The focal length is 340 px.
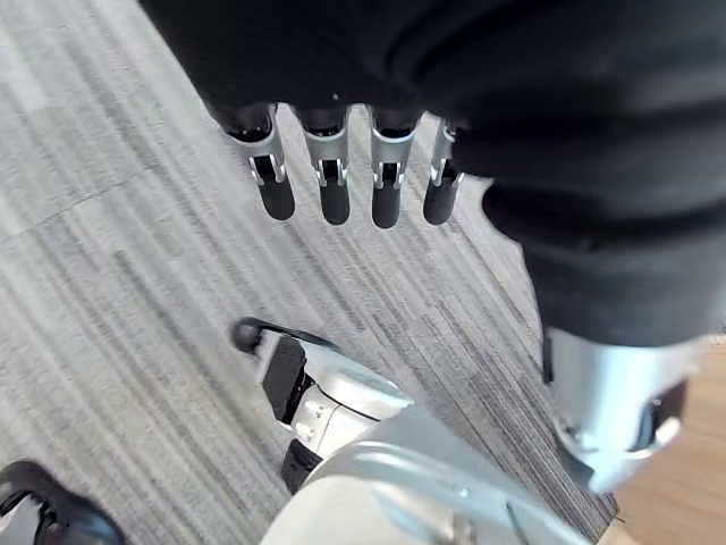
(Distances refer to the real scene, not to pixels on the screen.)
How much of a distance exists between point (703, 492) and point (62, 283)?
95.2 centimetres

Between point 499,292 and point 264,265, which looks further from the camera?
point 499,292

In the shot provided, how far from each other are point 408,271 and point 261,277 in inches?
10.58

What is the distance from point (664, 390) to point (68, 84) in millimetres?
762

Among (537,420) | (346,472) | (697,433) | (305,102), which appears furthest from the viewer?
(537,420)

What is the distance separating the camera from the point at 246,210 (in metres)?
0.57

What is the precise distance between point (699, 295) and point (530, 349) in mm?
721

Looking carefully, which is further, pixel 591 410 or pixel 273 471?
pixel 273 471

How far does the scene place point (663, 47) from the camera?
33 mm

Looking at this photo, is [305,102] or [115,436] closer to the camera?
[305,102]

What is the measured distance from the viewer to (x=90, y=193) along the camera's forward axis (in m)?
0.51

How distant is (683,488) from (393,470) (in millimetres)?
601

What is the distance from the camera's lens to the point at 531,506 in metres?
0.18

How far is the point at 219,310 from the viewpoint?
0.54 meters

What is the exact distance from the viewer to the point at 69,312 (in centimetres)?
47.7

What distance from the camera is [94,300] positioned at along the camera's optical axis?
48.9 centimetres

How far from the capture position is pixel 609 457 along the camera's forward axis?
0.10m

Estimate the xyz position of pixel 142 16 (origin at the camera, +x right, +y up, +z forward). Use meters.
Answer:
(-0.384, 0.441, 0.567)

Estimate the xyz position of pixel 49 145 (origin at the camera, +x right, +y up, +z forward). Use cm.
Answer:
(-47.3, 19.9, 49.8)

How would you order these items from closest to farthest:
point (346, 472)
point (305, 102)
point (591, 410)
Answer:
point (305, 102)
point (591, 410)
point (346, 472)

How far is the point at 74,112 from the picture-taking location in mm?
515

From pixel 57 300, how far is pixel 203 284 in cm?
18.5

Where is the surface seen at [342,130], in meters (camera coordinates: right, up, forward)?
(-0.012, 0.059, 0.132)
